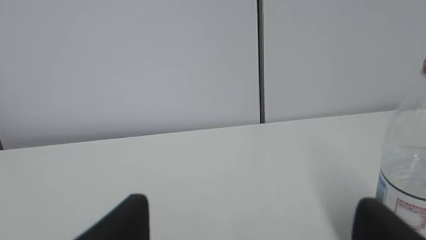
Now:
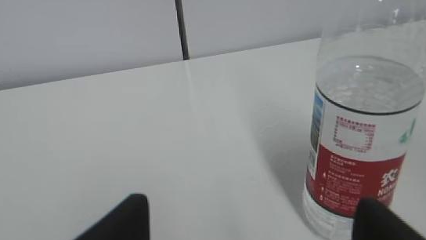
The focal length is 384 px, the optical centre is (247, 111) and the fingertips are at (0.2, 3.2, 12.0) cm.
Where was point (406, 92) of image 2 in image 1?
out of view
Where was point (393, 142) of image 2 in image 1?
out of view
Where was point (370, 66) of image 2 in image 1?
out of view
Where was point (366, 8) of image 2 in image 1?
[425, 115]
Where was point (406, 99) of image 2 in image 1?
out of view
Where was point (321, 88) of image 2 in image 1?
[384, 173]
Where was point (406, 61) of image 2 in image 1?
out of view
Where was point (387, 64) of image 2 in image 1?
out of view
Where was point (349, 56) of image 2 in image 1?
[410, 146]
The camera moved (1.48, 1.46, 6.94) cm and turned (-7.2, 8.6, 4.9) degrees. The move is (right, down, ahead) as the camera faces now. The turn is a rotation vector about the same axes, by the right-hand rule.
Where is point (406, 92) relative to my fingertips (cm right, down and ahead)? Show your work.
Match in image 1: out of view, so can't triangulate
Depth ≈ 20.4 cm
Right of the camera = (x − centre x) × depth ÷ focal length = (406 − 247) × 20.4 ÷ 384 = 8.4 cm
Down from the camera = (y − centre y) × depth ÷ focal length = (92 − 111) × 20.4 ÷ 384 = -1.0 cm
From the fingertips = (right, down, depth) − fingertips = (8.4, -1.0, 20.4) − (0.2, 3.2, 12.0) = (8.2, -4.2, 8.4) cm
Between the fingers? no
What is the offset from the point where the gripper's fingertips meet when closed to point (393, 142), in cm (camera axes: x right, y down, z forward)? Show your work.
Match in image 1: out of view, so can't triangulate
Depth ≈ 21.9 cm
Right of the camera = (x − centre x) × depth ÷ focal length = (393 − 247) × 21.9 ÷ 384 = 8.3 cm
Down from the camera = (y − centre y) × depth ÷ focal length = (142 − 111) × 21.9 ÷ 384 = 1.8 cm
From the fingertips = (right, down, depth) − fingertips = (8.3, 1.8, 21.9) − (0.2, 3.2, 12.0) = (8.1, -1.4, 9.9) cm
Between the fingers? no
